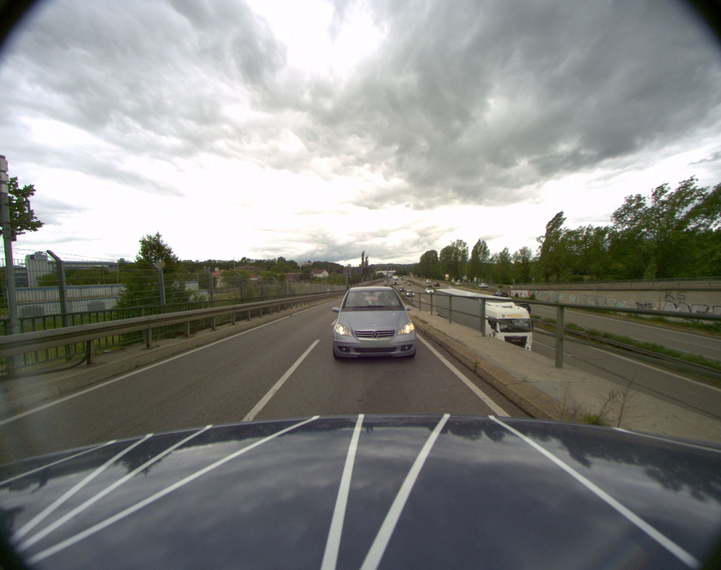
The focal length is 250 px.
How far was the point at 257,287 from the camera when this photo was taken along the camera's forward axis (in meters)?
14.6

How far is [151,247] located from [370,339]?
1102cm

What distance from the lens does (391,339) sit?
496 cm

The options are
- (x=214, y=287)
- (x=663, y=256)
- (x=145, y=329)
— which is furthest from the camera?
(x=663, y=256)

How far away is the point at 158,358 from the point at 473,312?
2174 centimetres

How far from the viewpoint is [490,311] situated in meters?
19.6

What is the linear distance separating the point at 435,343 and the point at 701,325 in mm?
37826

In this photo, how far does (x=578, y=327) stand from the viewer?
24.1 metres

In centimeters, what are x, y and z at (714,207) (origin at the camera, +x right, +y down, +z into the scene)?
(5166, -1171, 3710)

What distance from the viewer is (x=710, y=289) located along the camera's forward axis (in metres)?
25.1

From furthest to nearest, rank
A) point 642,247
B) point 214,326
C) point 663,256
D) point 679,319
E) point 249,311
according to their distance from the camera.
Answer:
point 663,256 > point 642,247 > point 679,319 > point 249,311 > point 214,326

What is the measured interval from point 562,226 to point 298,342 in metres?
82.3

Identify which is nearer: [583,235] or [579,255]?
[583,235]

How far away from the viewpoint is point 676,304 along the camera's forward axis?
28137 mm

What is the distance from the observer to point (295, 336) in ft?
29.5

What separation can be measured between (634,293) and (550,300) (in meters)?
15.6

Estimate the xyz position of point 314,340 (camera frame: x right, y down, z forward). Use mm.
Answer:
(-1520, 1690, 8111)

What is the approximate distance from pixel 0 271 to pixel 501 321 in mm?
24113

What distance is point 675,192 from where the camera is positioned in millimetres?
40528

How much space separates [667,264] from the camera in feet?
143

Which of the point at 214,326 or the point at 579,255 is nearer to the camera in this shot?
the point at 214,326

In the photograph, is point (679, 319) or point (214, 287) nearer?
point (214, 287)

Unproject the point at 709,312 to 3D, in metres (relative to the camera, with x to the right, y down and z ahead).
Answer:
(34.70, 2.51, 25.26)
